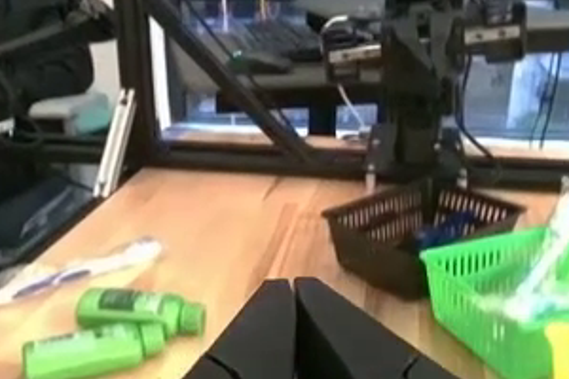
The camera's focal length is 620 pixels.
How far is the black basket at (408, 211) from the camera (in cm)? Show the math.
Physical size: about 17.9 cm
Edges: (341, 264), (519, 205)
Size in pixels = sqrt((519 - 341)^2 + (264 - 205)^2) = 188 px
Distance = focal length * physical size / size in pixels = 620 * 17.9 / 188 = 59.0 cm
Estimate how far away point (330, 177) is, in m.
0.818
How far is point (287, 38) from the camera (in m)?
1.276
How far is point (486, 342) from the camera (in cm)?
42.6
